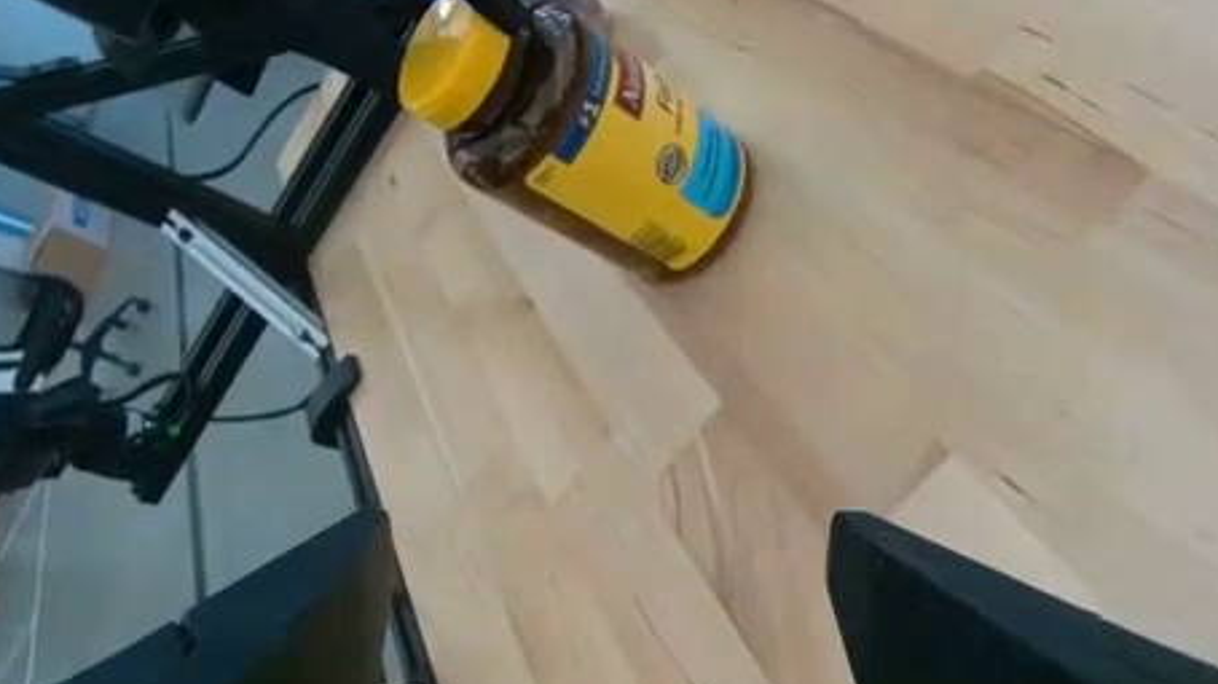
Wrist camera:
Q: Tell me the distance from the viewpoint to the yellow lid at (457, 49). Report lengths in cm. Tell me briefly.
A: About 28.8 centimetres.
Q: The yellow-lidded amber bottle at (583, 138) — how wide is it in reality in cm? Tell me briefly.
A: Approximately 6.5 centimetres.
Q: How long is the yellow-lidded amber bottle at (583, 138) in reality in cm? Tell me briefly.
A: Roughly 14.3 centimetres at its longest.
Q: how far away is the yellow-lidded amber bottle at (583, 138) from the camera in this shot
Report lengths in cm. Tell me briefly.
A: 30.1 centimetres.
